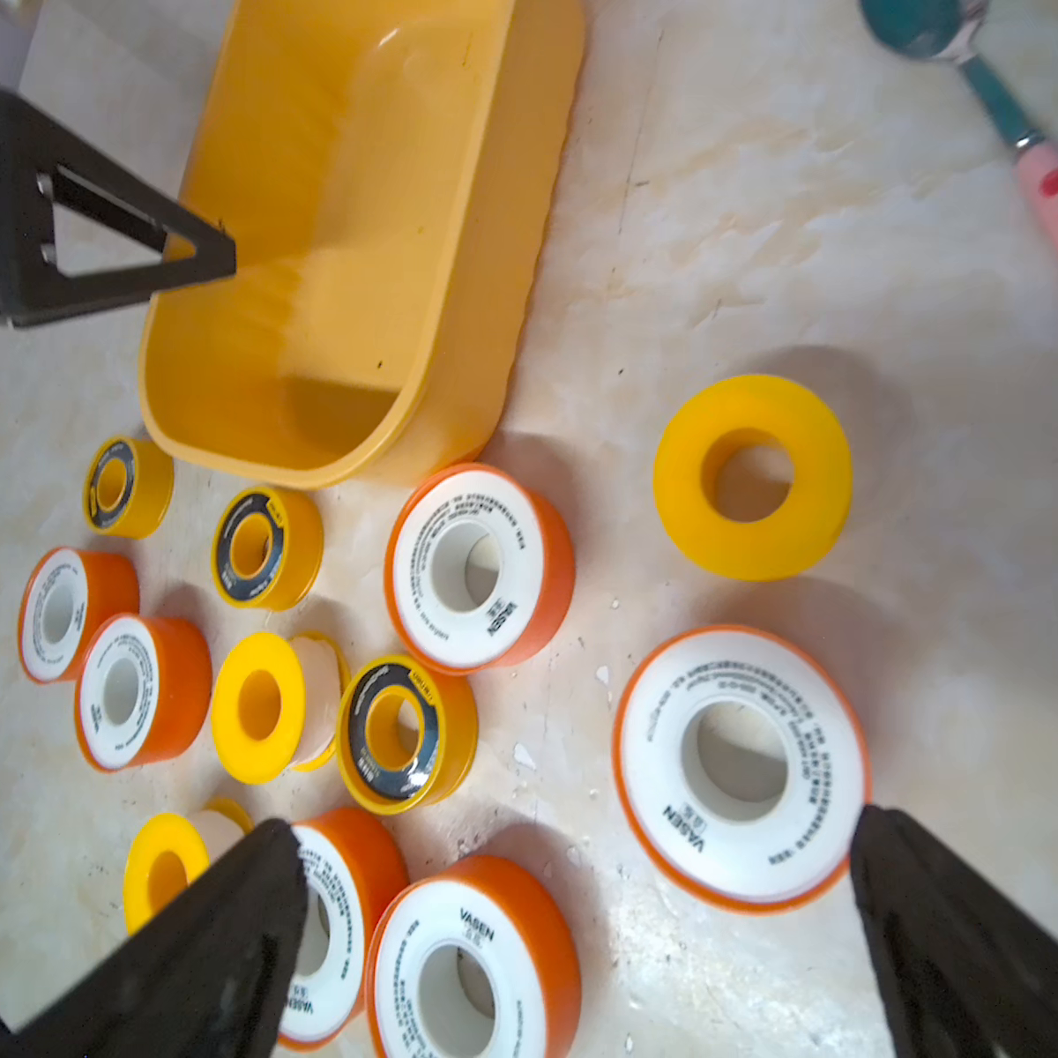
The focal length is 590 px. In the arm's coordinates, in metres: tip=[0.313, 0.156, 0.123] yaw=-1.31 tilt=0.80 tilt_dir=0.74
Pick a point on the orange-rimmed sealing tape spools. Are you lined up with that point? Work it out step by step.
Orange-rimmed sealing tape spools: at (740, 771)
Going straight down, the gripper lands at: (732, 756)
Error right in the picture: about 0.002 m
Error up in the picture: about -0.005 m
Picture right, in the arm's axes = (cos(yaw), sin(yaw)) = (cos(-1.31), sin(-1.31)) = (0.258, -0.966)
Picture up, in the arm's axes = (-sin(yaw), cos(yaw)) = (0.966, 0.258)
Move = error right * picture right + error up * picture up = 0.002 * (0.258, -0.966) + (-0.005) * (0.966, 0.258) = (-0.004, -0.003) m
Target = tip + move = (0.313, 0.156) + (-0.004, -0.003) = (0.309, 0.153) m
Distance to move = sqrt((-0.004)^2 + (-0.003)^2) = 0.005 m
Lined up (within 0.02 m)? 0.005 < 0.02, so yes
